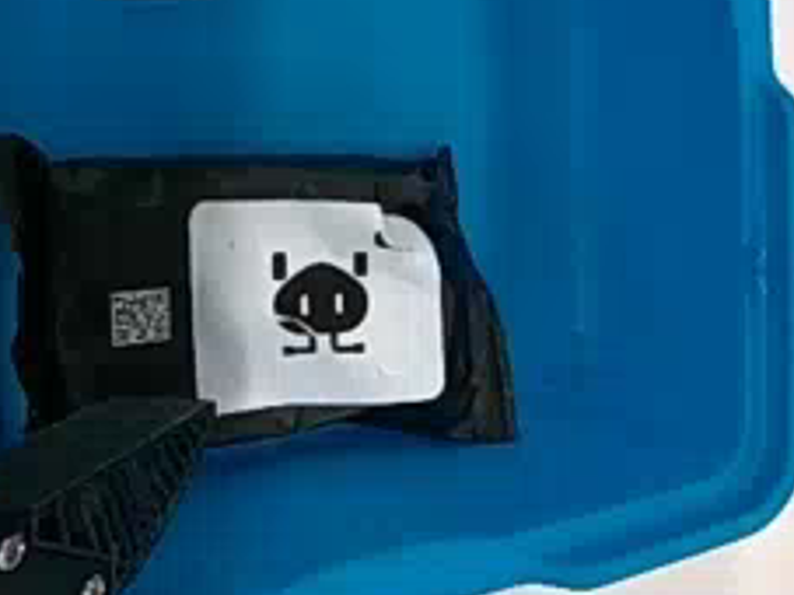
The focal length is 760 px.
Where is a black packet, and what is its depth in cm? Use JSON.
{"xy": [92, 211], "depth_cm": 18.5}
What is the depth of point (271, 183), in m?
0.199
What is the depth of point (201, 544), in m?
0.171
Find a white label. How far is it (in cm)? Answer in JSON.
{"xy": [316, 274], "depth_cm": 20.2}
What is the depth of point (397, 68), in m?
0.242
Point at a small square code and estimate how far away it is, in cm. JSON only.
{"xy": [141, 309], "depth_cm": 18.9}
